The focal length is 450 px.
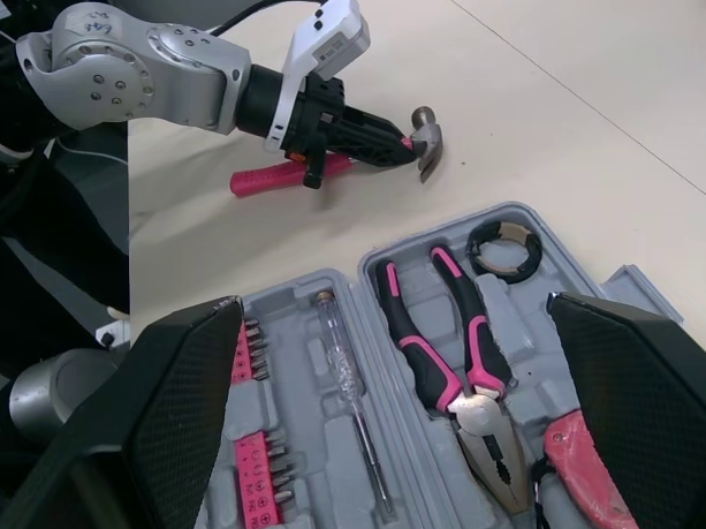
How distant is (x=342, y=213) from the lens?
1.164 feet

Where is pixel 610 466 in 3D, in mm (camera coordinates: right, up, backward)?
(46, -36, -80)

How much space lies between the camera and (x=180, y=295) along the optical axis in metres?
0.338

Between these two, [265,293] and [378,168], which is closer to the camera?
[265,293]

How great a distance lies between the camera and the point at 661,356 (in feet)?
0.217

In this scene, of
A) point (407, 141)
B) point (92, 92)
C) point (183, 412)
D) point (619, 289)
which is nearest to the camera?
point (183, 412)

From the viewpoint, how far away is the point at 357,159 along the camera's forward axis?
0.362 m

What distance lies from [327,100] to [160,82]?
0.111 m

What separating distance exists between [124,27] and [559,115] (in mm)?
333

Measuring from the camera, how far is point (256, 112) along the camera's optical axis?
321 mm

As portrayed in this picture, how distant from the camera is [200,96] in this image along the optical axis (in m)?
0.307

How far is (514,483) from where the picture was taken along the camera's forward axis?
20.2cm

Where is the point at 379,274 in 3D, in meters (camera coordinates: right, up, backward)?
(0.017, -0.007, -0.292)

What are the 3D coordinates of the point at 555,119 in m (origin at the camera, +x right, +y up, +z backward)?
(0.170, 0.122, -0.378)

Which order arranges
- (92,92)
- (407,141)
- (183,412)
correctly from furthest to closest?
(407,141) → (92,92) → (183,412)

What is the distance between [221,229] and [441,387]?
22.9 cm

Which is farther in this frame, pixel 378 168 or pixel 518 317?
pixel 378 168

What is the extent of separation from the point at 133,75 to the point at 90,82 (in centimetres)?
2.5

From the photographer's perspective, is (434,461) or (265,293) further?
(265,293)

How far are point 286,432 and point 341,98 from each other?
22.9 cm

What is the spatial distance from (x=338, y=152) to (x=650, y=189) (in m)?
0.228

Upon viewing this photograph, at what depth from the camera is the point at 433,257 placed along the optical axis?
291mm

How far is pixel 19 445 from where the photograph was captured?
0.345 meters
